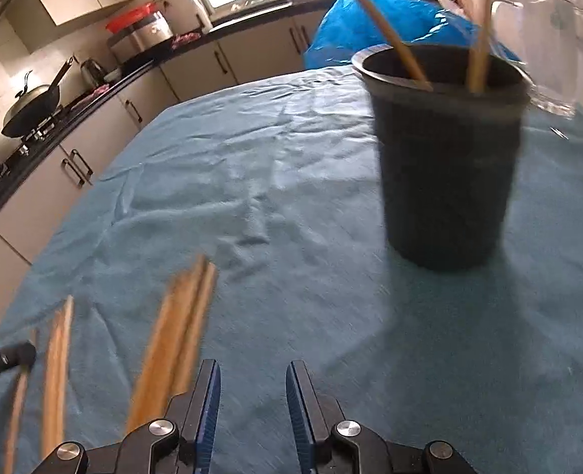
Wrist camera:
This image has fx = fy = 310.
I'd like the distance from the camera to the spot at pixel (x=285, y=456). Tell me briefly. Approximately 10.8 centimetres.
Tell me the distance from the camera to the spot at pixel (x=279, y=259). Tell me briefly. 18.9 centimetres.
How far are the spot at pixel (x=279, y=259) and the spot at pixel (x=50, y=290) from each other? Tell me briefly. 24.5 centimetres or so.
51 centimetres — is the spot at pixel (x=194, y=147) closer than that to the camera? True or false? true
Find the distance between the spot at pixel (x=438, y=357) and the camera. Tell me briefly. Roughly 12.3 centimetres.
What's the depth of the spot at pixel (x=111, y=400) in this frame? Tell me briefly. It's 14.4 centimetres away.
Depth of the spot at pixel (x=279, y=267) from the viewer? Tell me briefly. The camera is 18.4 centimetres from the spot at pixel (x=279, y=267).
